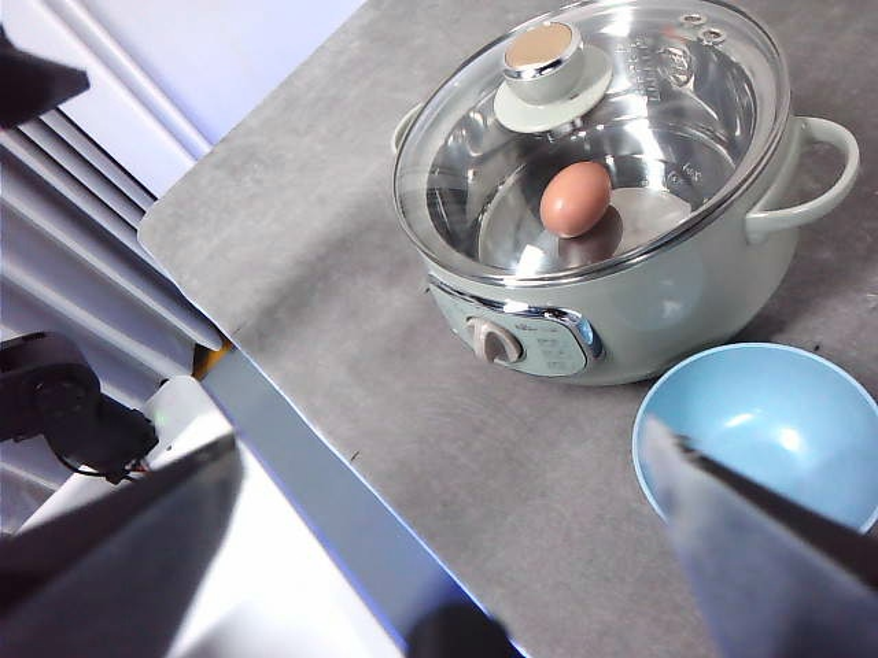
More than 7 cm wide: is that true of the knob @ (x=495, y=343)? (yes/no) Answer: No
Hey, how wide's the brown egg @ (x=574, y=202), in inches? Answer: 2.2 in
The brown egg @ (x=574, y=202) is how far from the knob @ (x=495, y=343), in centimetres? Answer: 11.6 cm
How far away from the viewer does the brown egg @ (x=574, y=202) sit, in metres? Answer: 0.417 m
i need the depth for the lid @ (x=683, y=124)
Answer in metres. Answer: 0.428 m
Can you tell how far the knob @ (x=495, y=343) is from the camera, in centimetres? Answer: 37.8 cm
